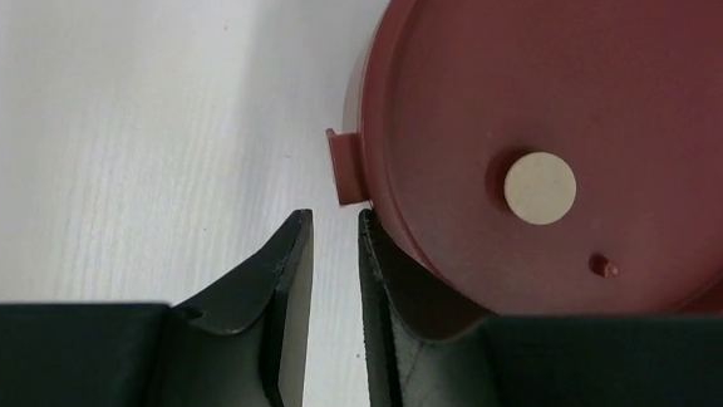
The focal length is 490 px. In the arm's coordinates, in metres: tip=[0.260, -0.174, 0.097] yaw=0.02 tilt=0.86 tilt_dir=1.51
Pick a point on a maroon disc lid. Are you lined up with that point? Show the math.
Maroon disc lid: at (552, 25)
Where the gripper would land, going straight down: (317, 197)
Gap right in the image ≈ 0.062 m
Gap up in the image ≈ 0.057 m
Image right, in the arm's axes = (cos(yaw), sin(yaw)) = (cos(0.02), sin(0.02)) = (1.000, 0.020)
Image up, in the arm's axes = (-sin(yaw), cos(yaw)) = (-0.020, 1.000)
Move = gap right * image right + gap up * image up = 0.062 * (1.000, 0.020) + 0.057 * (-0.020, 1.000) = (0.061, 0.058) m
Target = tip + move = (0.260, -0.174) + (0.061, 0.058) = (0.321, -0.116) m
Distance to move = sqrt(0.061^2 + 0.058^2) = 0.084 m
Lined up (within 0.02 m)? 0.084 >= 0.02, so no
